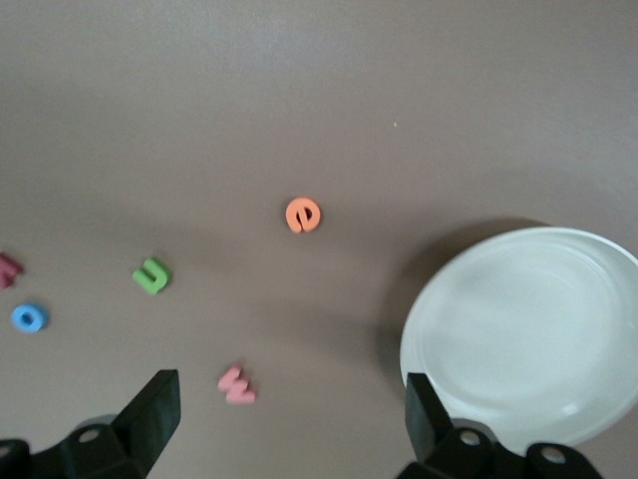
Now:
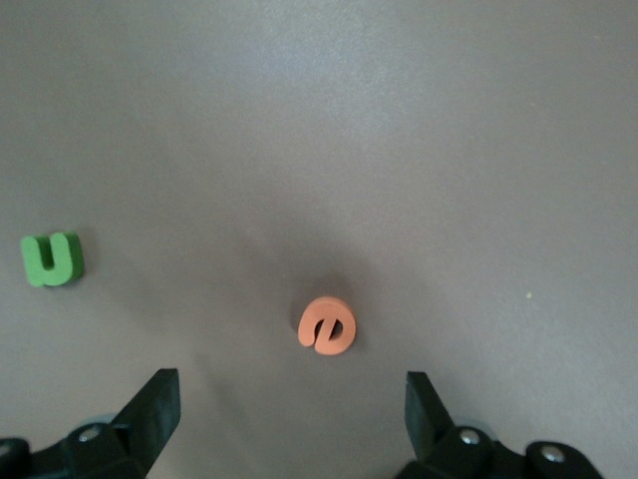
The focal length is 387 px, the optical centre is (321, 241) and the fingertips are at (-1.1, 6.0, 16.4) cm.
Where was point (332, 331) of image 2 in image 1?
[306, 215]
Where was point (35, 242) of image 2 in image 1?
[140, 272]
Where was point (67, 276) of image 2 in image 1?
[165, 280]
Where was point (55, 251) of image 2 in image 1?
[152, 270]
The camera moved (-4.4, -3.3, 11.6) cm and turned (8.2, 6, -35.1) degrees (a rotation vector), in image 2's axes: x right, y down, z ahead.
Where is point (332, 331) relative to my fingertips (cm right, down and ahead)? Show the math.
Match in image 1: (306, 215)
Lens distortion: small
With the camera's turn undone = (306, 215) rotated by (-8.2, -6, 35.1) degrees = (269, 251)
Parallax in y = 251 - 331 = -80 px
Pixels from centre = 251 - 241 = 10 px
Depth = (focal length · move down - pixels from centre · move ahead) / parallax = (387 · (-3.3) - 10 · 11.6) / (-80) = (-1277.1 - 116) / (-80) = -1393.1 / (-80) = 17.4 cm
Right of the camera = (x - centre x) · depth / focal length = (332 - 321) · 17.4 / 387 = 0.5 cm
Down from the camera = (y - centre y) · depth / focal length = (331 - 241) · 17.4 / 387 = 4.0 cm
From the fingertips = (right, down, depth) - fingertips = (0.5, 4.0, 17.4) - (-1.1, 6.0, 16.4) = (1.6, -2.0, 1.0) cm
Between the fingers? maybe
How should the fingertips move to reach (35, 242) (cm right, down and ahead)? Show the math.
Match in image 1: (140, 272)
Lens distortion: small
With the camera's turn undone = (140, 272) rotated by (-8.2, -6, 35.1) degrees = (89, 199)
Parallax in x = 89 - 35 = 54 px
Pixels from centre = 89 - 321 = -232 px
Depth = (focal length · move right - pixels from centre · move ahead) / parallax = (387 · (-4.4) - (-232) · 11.6) / 54 = (-1702.8 - (-2691.2)) / 54 = 988.4 / 54 = 18.3 cm
Right of the camera ≈ -13.7 cm
Down from the camera ≈ 0.1 cm
From the fingertips = (right, down, depth) - fingertips = (-13.7, 0.1, 18.3) - (-1.1, 6.0, 16.4) = (-12.6, -5.9, 1.9) cm
Between the fingers? no
